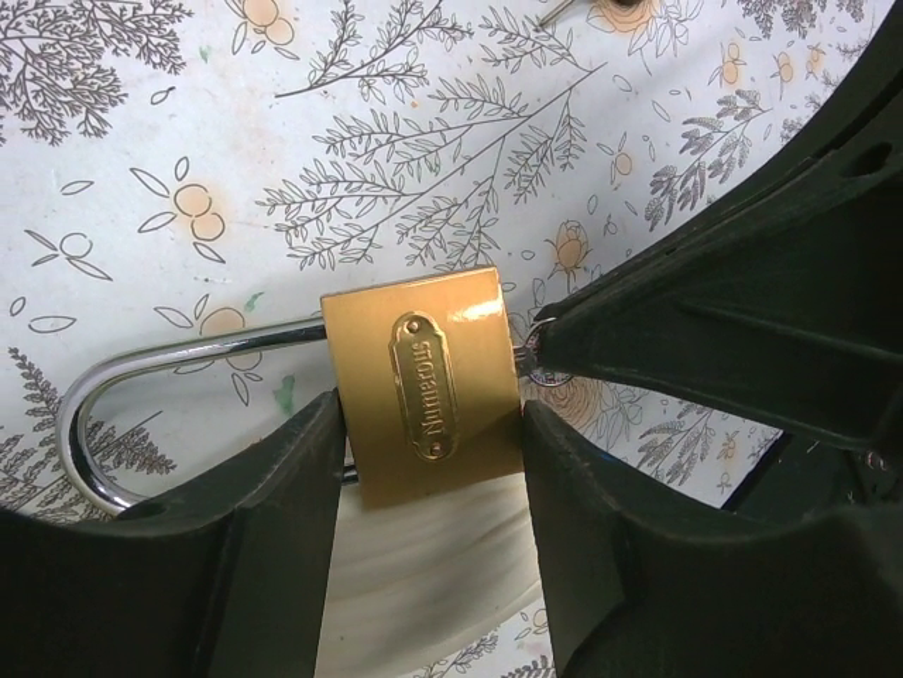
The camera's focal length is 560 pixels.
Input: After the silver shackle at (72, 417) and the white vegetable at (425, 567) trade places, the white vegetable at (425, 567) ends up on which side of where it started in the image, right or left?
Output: left
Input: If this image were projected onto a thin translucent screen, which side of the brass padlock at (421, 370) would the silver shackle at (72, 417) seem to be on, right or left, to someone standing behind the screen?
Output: right
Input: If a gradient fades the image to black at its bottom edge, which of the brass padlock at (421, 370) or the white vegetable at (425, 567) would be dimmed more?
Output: the white vegetable
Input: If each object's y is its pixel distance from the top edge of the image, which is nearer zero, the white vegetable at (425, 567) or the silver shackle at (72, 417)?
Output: the silver shackle
